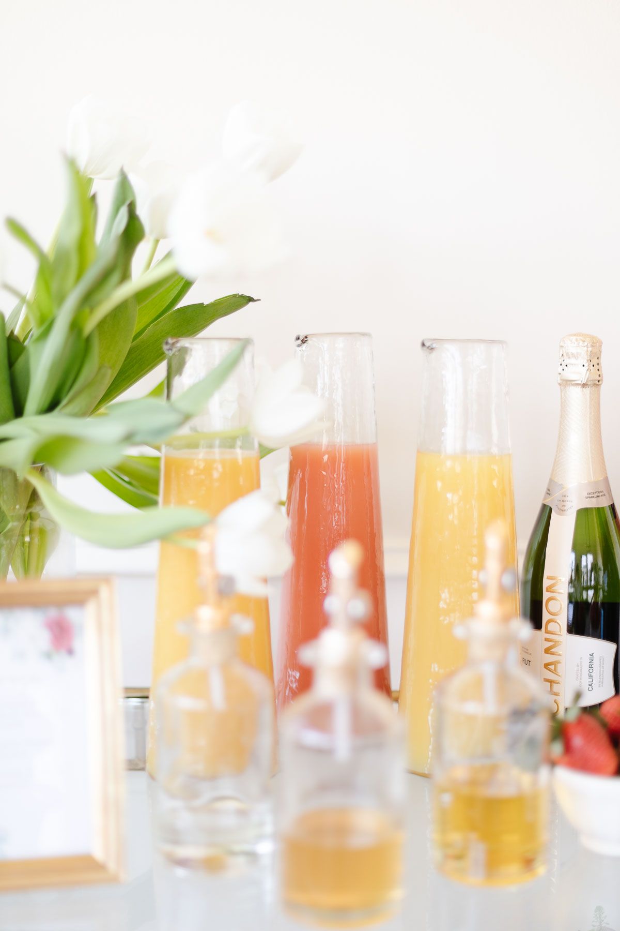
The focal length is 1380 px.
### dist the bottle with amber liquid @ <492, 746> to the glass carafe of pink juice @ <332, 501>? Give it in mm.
284

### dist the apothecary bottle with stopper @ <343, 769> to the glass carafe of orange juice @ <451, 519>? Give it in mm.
280

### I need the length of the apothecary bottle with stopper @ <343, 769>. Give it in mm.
224

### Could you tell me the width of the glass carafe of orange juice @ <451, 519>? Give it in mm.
77

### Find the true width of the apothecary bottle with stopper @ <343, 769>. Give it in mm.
71

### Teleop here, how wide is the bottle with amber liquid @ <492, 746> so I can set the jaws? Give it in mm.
70

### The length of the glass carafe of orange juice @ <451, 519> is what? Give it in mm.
330

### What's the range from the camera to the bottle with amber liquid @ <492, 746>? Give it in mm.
865

